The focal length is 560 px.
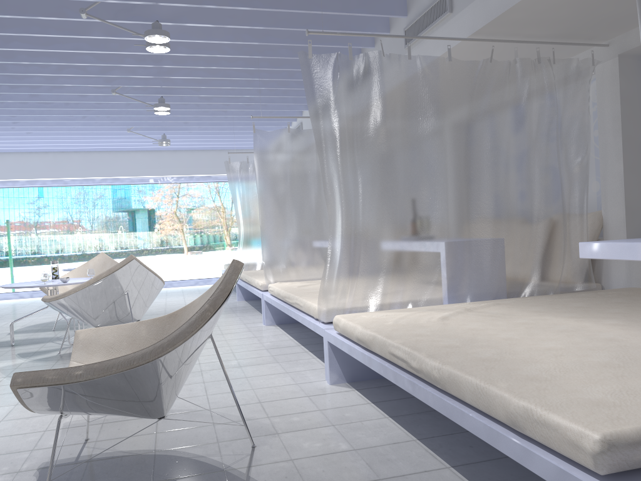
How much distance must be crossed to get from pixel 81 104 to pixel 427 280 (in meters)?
5.09

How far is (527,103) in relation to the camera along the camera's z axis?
11.3ft

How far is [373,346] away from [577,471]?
1.23 meters

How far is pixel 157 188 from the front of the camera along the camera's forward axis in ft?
37.8

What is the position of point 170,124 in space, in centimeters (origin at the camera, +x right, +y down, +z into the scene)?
(-211, -164, 783)

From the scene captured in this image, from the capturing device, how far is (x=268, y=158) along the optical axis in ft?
17.3

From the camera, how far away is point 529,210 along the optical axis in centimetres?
351

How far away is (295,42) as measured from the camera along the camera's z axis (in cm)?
472

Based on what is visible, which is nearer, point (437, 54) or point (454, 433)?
point (454, 433)

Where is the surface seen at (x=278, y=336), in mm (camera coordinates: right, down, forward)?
(-354, 801, 4656)

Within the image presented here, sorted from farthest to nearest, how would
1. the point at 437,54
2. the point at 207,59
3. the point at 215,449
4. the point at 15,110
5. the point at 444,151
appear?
1. the point at 15,110
2. the point at 207,59
3. the point at 437,54
4. the point at 444,151
5. the point at 215,449

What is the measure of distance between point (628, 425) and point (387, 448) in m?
1.12

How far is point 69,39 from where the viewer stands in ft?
15.0

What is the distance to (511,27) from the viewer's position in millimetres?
3299

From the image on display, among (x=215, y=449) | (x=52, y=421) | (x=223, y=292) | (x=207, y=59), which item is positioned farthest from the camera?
(x=207, y=59)

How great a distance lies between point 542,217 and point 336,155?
140 cm

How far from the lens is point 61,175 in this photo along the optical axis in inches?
371

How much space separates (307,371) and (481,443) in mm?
1457

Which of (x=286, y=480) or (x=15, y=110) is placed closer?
(x=286, y=480)

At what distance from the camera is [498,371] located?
1.67m

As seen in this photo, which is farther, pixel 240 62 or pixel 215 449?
pixel 240 62

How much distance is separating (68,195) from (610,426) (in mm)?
11476

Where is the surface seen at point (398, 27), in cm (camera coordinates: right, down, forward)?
(62, -169, 440)
